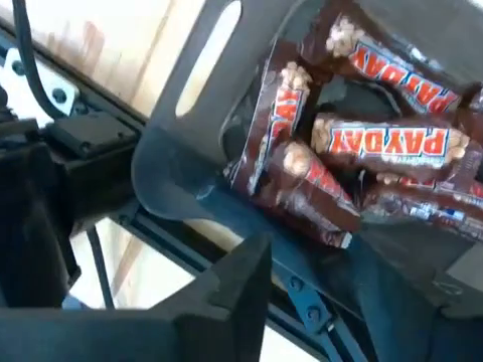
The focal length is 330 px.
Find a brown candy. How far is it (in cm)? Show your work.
Location: (347, 45)
Edge pixels: (314, 22), (467, 108)
Span in the image = √((467 − 314)² + (108 − 22)²) = 176 px
Real span ≈ 8.1 cm
Distance from the camera = focal length × real span ÷ span in the image = 330 × 8.1 ÷ 176 = 15.2 cm
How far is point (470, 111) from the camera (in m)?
0.14
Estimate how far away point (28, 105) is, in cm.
21.2
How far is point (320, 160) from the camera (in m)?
0.17
